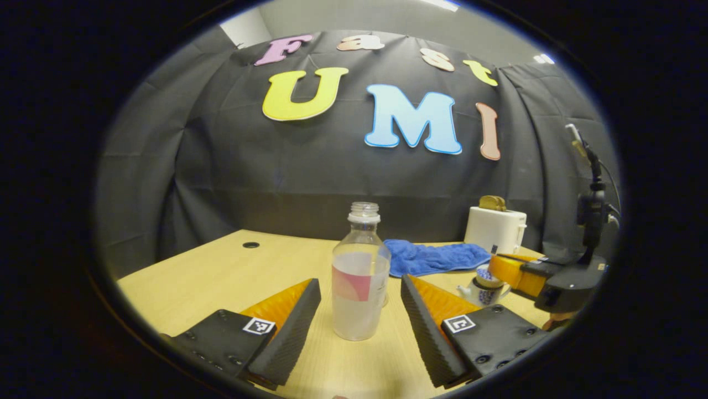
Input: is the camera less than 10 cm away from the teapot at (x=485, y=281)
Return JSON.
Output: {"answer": false}
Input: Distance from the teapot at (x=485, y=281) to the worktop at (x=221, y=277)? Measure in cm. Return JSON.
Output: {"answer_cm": 51.0}
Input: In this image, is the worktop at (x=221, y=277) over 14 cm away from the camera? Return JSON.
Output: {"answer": true}
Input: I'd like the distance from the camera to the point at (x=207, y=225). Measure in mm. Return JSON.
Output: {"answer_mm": 576}
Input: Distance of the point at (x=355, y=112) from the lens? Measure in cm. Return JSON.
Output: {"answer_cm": 56.1}
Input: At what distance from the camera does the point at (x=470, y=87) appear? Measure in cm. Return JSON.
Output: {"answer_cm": 56.4}
